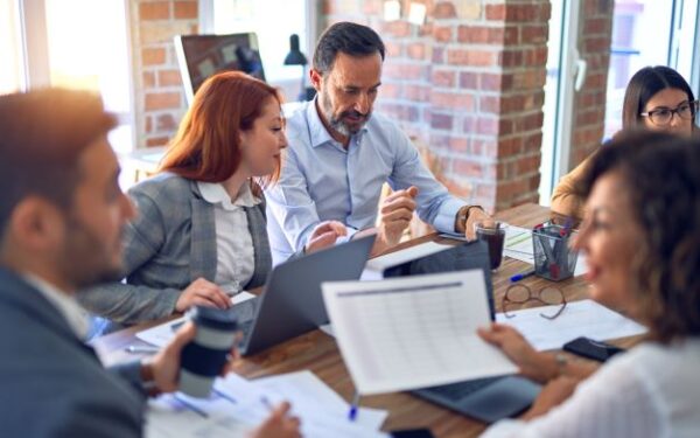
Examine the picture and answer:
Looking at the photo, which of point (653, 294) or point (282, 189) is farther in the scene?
point (282, 189)

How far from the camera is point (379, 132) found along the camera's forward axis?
2635 mm

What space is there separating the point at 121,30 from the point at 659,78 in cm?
179

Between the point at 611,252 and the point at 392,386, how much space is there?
0.37m

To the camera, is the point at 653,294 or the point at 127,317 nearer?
the point at 653,294

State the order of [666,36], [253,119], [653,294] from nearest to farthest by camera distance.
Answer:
[653,294]
[253,119]
[666,36]

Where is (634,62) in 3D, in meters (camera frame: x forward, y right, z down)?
(4.75, 1.56, -0.86)

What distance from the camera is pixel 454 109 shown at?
3412 mm

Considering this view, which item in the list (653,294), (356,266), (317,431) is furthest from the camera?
(356,266)

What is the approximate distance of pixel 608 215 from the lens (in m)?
1.06

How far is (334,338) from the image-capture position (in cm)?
163

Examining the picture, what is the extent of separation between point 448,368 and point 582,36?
2.94 m

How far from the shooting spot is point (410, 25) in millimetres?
3494

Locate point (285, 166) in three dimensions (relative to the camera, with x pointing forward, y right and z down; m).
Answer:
(2.46, -0.18, -0.15)

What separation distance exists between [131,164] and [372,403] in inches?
74.3

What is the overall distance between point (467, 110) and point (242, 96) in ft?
5.03

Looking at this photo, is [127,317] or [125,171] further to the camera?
[125,171]

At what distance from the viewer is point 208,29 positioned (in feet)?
10.7

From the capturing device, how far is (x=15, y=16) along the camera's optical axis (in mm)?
2777

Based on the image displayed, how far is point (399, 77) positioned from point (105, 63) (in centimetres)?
120

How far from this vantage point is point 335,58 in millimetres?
2486

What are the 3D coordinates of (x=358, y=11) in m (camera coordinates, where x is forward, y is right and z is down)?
(3.64, 0.04, -0.87)

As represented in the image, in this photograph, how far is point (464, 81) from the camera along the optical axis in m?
3.36
